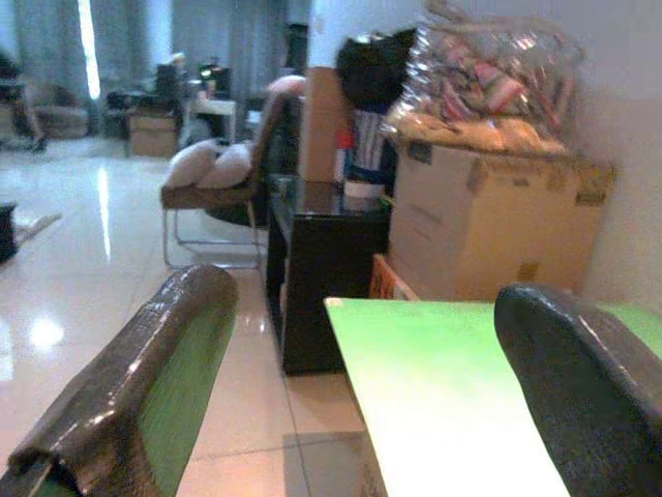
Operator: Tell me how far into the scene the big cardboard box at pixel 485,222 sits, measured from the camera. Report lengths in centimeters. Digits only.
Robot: 76.4
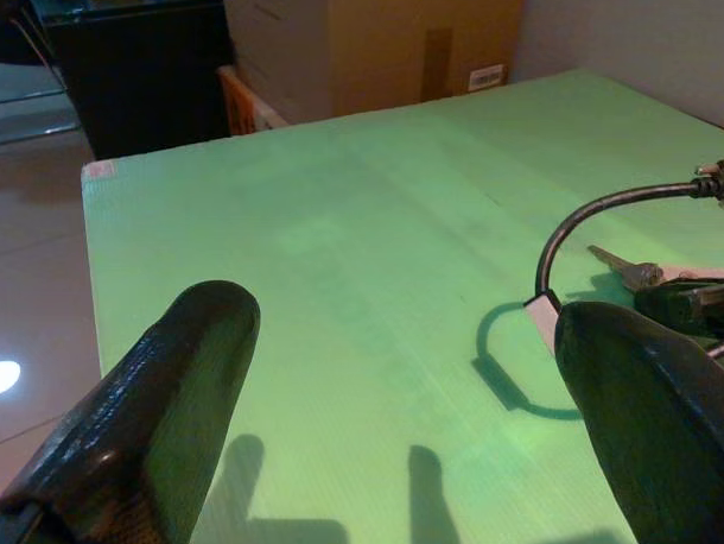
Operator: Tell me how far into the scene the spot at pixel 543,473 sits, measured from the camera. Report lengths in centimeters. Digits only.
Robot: 20.6
